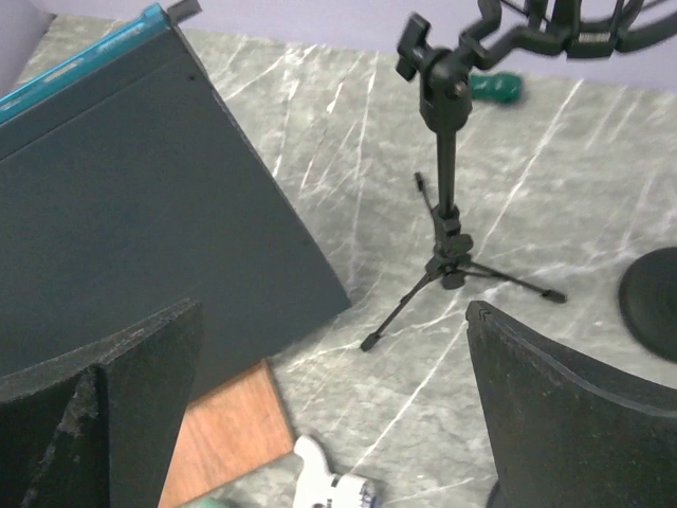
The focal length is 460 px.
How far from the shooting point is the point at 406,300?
1.414ft

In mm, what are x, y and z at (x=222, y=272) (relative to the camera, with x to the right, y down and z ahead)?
(-92, 15, 370)

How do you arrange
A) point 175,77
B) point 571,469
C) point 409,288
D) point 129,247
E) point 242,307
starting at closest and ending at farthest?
point 571,469 < point 175,77 < point 129,247 < point 242,307 < point 409,288

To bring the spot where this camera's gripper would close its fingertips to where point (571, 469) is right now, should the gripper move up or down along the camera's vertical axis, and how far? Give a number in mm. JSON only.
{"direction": "down", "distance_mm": 19}

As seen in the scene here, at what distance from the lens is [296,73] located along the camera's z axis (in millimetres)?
592

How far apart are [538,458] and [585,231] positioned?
1.382 ft

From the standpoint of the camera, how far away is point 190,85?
27.5cm

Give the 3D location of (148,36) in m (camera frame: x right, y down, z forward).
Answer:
(-0.105, -0.120, 0.253)

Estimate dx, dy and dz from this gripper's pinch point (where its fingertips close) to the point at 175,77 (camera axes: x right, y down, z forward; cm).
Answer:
(-9.4, -12.1, 12.0)

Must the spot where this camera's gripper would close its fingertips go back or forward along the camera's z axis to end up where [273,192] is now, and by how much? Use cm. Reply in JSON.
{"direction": "forward", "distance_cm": 19.0}

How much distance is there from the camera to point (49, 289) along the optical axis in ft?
1.07

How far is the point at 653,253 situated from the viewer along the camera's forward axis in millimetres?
420

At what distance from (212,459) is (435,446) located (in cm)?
21.5

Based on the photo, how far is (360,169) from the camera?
528 mm

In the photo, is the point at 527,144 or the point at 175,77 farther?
the point at 527,144

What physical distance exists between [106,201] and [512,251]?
0.37 m

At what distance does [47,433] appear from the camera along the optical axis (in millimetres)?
76

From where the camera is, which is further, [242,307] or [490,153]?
[490,153]

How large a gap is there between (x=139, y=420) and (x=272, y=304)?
0.30 meters

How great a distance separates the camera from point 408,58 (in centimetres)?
19.4

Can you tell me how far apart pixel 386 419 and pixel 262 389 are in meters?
0.12

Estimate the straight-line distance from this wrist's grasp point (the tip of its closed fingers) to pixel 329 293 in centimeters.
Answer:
27.9

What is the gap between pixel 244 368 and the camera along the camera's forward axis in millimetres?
457

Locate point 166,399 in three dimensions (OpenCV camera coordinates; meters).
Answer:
(-0.045, 0.038, 0.122)

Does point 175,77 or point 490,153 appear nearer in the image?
point 175,77

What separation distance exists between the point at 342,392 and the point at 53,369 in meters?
0.39

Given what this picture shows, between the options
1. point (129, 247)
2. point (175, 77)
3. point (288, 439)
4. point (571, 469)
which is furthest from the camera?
point (288, 439)
